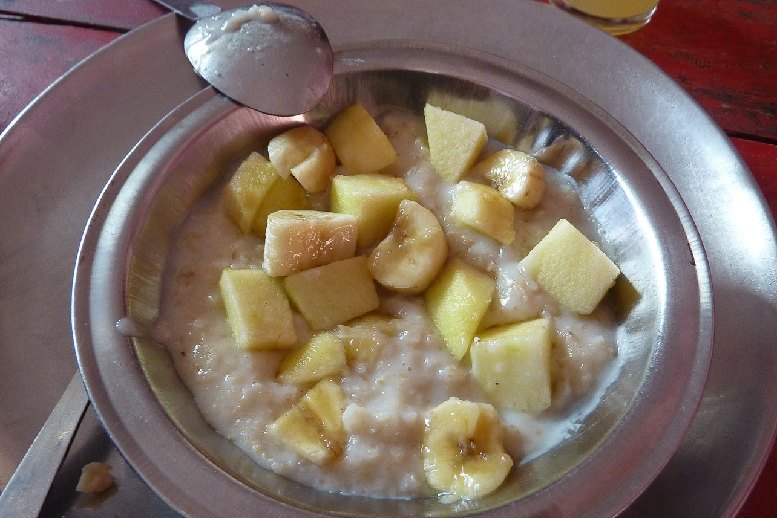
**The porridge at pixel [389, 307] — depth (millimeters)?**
I'd say 212 mm.

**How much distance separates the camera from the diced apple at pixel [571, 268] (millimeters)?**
Approximately 206 mm.

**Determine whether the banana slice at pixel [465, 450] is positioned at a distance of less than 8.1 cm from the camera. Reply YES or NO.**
NO.

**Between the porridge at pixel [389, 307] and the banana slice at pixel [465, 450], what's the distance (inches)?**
Around 2.0 in, point to point.

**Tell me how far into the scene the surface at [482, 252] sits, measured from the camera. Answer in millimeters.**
Somewhere near 214 mm.

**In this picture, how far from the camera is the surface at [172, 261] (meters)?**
About 0.212 m.

